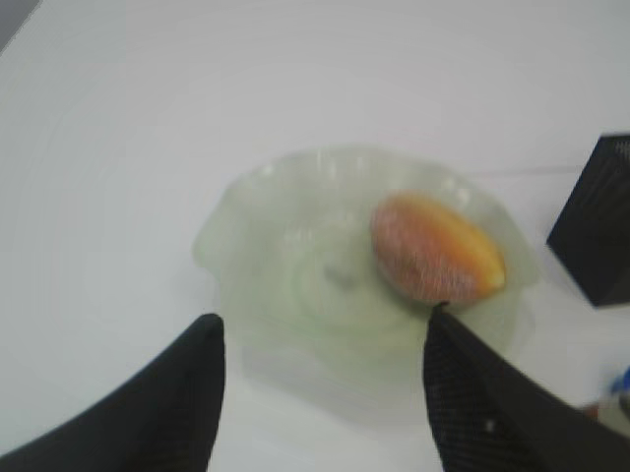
is the bread at (431,253) thinner than 4 centimetres across
Yes or no?
No
wondering how long the bread at (431,253) is
(in cm) Tell me briefly.
It measures roughly 9.7 centimetres.
Which has the larger distance to the camera, the plate at (283,243) or the bread at (431,253)? Tell me briefly.
The farther one is the plate.
